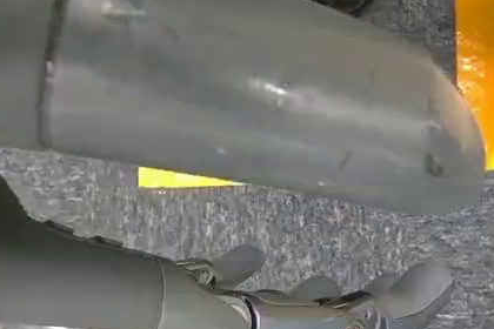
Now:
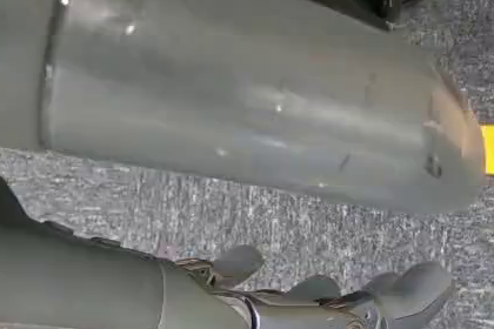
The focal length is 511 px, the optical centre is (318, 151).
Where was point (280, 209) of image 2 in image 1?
[238, 225]
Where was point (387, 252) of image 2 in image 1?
[345, 257]
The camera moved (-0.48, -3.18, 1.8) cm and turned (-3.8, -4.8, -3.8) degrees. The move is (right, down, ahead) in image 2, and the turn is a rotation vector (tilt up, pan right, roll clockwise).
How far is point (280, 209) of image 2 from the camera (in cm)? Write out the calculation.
Match in image 1: (238, 225)
Lens distortion: small
Without the rotation = (238, 225) rotated by (3.8, 4.8, 3.8) degrees = (278, 186)
Shift in y = 186 − 209 = -23 px
Pixels from centre = 186 − 151 = 35 px
Depth = (focal length × move down − pixels from centre × move ahead) / shift = (511 × (-3.18) − 35 × 1.8) / (-23) = (-1624.98 − 63) / (-23) = -1687.98 / (-23) = 73.4 cm
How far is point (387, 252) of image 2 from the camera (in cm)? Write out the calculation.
Match in image 1: (345, 257)
Lens distortion: small
Without the rotation = (345, 257) rotated by (3.8, 4.8, 3.8) degrees = (382, 226)
Shift in y = 226 − 252 = -26 px
Pixels from centre = 226 − 151 = 75 px
Depth = (focal length × move down − pixels from centre × move ahead) / shift = (511 × (-3.18) − 75 × 1.8) / (-26) = (-1624.98 − 135) / (-26) = -1759.98 / (-26) = 67.7 cm
